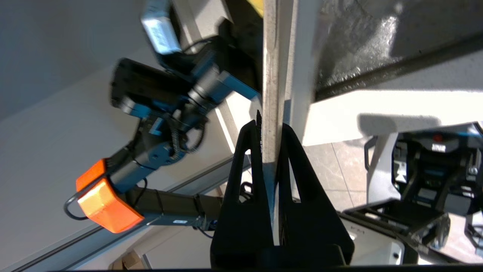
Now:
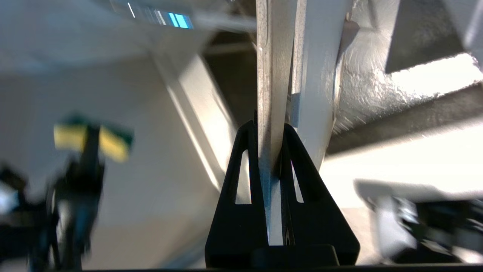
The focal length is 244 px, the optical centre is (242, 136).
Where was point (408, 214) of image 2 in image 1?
[402, 176]
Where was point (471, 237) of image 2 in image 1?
[456, 200]
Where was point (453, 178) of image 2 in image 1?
[454, 110]
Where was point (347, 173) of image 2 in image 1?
[353, 109]
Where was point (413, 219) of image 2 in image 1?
[405, 180]
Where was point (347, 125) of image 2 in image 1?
[358, 71]
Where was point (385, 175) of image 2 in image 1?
[390, 110]
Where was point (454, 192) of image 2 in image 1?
[452, 124]
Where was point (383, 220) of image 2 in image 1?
[377, 181]
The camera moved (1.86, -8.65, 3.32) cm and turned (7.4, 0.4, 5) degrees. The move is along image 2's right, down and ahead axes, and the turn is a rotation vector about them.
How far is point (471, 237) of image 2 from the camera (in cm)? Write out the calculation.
In image 1: (456, 200)
Lens distortion: too large to triangulate
Depth by eye ≈ 106.2 cm
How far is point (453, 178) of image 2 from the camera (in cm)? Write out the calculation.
In image 1: (454, 110)
Lens distortion: too large to triangulate
Depth by eye ≈ 36.6 cm
